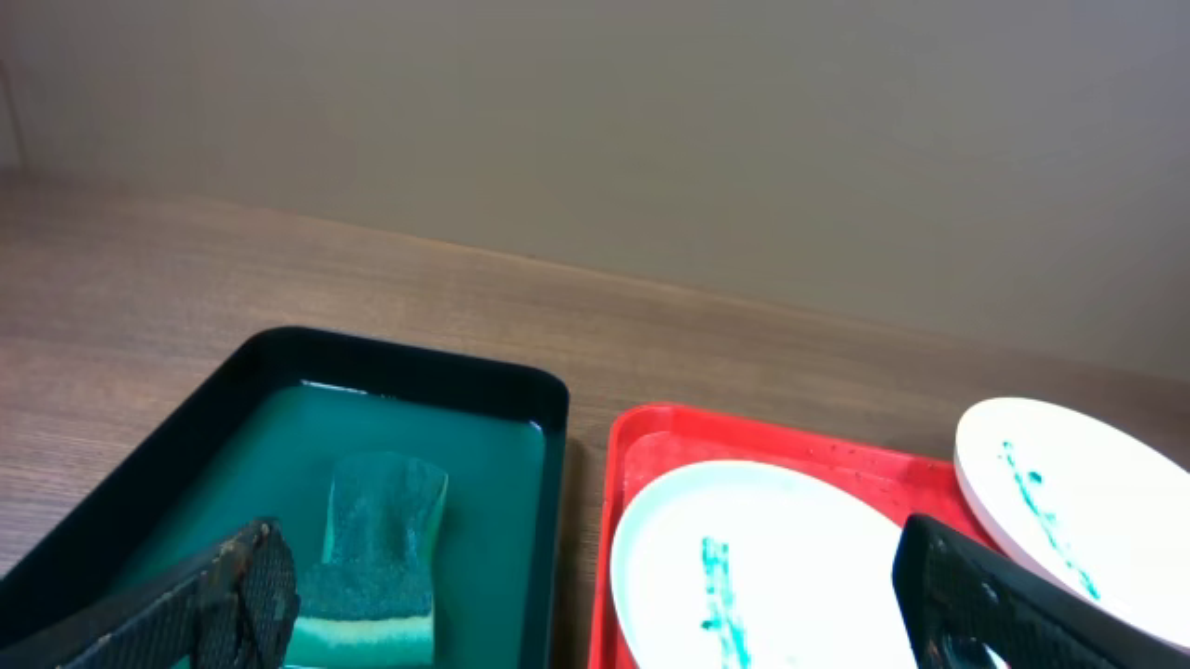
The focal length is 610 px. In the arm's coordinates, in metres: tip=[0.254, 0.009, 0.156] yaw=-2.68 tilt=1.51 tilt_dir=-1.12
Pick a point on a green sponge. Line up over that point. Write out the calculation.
Green sponge: pixel (365, 619)
Where the gripper would land: below the image
Error right in the image: about -0.058 m
Error up in the image: about 0.077 m
Image right, in the arm's axes = (cos(yaw), sin(yaw)) = (cos(-2.68), sin(-2.68)) = (-0.895, -0.445)
Image up, in the arm's axes = (-sin(yaw), cos(yaw)) = (0.445, -0.895)
Move = error right * image right + error up * image up = -0.058 * (-0.895, -0.445) + 0.077 * (0.445, -0.895) = (0.086, -0.043) m
Goal = tip + move = (0.254, 0.009) + (0.086, -0.043) = (0.340, -0.034) m
Length of the move = sqrt(0.086^2 + (-0.043)^2) = 0.096 m
Lined up to begin with (within 0.02 m)? 0.096 >= 0.02, so no
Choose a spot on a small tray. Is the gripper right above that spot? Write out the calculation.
Small tray: pixel (666, 435)
Where the gripper would land: below the image
Error right in the image: about 0.083 m
Error up in the image: about 0.250 m
Image right, in the arm's axes = (cos(yaw), sin(yaw)) = (cos(-2.68), sin(-2.68)) = (-0.895, -0.445)
Image up, in the arm's axes = (-sin(yaw), cos(yaw)) = (0.445, -0.895)
Move = error right * image right + error up * image up = 0.083 * (-0.895, -0.445) + 0.250 * (0.445, -0.895) = (0.037, -0.261) m
Goal = tip + move = (0.254, 0.009) + (0.037, -0.261) = (0.291, -0.252) m
Length of the move = sqrt(0.037^2 + (-0.261)^2) = 0.264 m
Lined up (within 0.02 m)? 0.264 >= 0.02, so no
